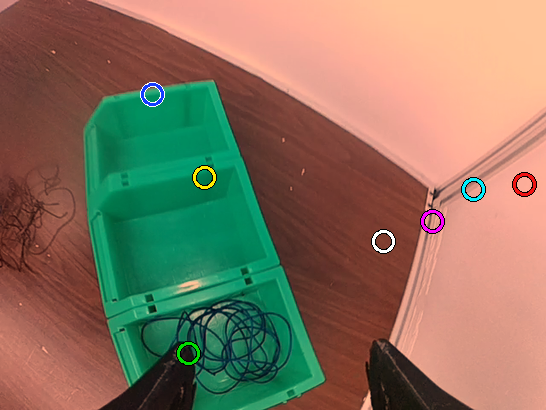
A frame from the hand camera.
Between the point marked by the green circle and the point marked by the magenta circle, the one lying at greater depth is the point marked by the magenta circle.
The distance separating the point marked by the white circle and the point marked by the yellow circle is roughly 27.5 centimetres.
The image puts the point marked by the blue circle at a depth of 30.8 centimetres.
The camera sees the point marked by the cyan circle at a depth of 43.2 centimetres.
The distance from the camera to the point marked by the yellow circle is 29.3 centimetres.
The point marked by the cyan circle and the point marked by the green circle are 51.8 centimetres apart.
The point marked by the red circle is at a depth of 31.4 centimetres.
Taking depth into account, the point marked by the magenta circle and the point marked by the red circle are 18.5 centimetres apart.
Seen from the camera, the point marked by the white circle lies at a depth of 41.0 centimetres.
